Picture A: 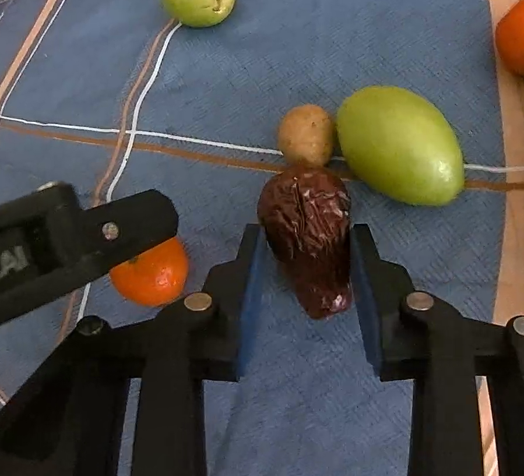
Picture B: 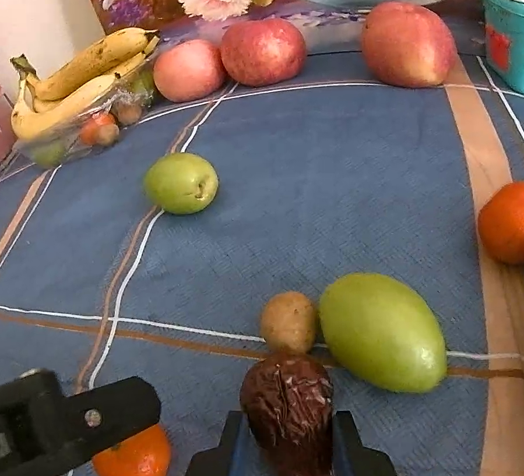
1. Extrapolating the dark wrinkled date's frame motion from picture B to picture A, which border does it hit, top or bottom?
Top.
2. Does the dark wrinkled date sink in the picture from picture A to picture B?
Yes.
